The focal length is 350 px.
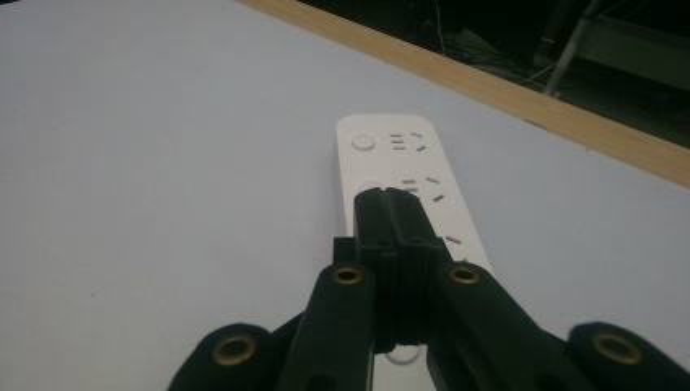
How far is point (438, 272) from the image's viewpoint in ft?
0.206

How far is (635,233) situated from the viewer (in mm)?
224

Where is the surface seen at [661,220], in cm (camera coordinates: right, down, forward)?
(21.1, 1.6, 23.3)

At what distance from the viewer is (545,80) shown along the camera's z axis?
1629 mm

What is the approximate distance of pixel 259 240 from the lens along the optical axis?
0.672ft

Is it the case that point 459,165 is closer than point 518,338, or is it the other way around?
point 518,338

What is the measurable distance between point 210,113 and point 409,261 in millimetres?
263

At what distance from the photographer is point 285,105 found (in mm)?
298

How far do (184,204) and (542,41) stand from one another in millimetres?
1765

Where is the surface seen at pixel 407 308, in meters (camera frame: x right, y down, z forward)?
(0.012, 0.021, 0.068)

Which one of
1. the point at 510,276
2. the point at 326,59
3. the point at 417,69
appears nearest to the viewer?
the point at 510,276

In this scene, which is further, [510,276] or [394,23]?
[394,23]

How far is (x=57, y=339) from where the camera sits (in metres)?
0.162

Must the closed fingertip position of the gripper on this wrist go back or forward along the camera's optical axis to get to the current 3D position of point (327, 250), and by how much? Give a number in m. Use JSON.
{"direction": "forward", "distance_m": 0.091}

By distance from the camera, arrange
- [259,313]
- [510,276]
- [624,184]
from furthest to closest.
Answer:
1. [624,184]
2. [510,276]
3. [259,313]

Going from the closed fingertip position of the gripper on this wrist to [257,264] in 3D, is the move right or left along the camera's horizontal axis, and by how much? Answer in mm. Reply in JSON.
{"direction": "left", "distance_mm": 56}

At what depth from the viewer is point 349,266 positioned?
67 millimetres

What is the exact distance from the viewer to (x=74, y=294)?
17.7 centimetres

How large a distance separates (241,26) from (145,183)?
0.822 ft

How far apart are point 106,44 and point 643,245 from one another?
0.484 m

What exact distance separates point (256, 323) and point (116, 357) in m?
0.063

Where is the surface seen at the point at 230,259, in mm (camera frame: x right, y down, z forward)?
(-63, 35, 196)

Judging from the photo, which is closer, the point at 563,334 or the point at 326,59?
the point at 563,334

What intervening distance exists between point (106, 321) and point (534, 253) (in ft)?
0.766

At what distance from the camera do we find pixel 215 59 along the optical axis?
13.58 inches

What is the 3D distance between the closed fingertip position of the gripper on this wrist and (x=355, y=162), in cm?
9.8

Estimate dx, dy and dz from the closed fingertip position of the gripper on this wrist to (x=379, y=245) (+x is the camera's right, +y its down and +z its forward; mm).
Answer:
(-2, 1, -46)
